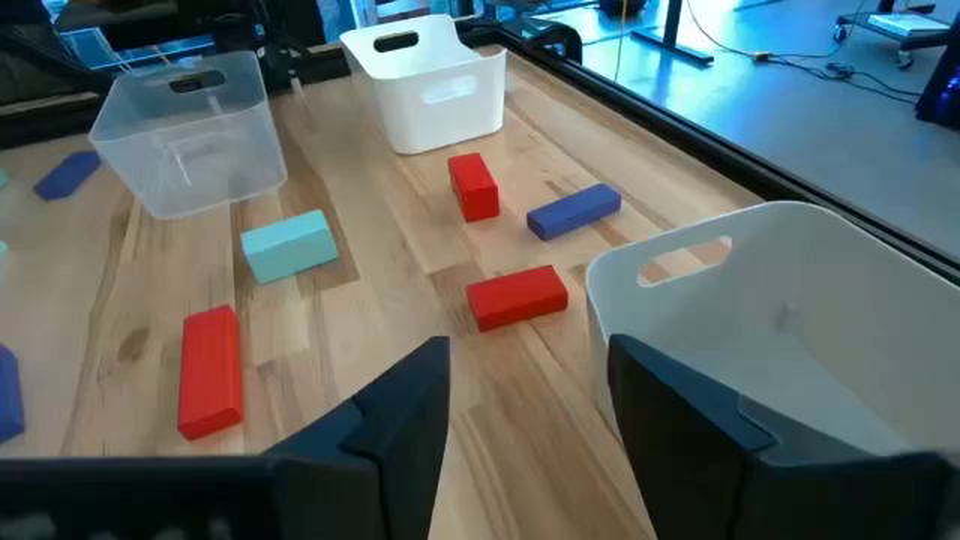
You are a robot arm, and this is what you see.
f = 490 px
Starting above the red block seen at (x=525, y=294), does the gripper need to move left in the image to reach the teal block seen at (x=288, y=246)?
yes
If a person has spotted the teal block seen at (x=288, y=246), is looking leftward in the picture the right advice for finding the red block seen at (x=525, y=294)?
no
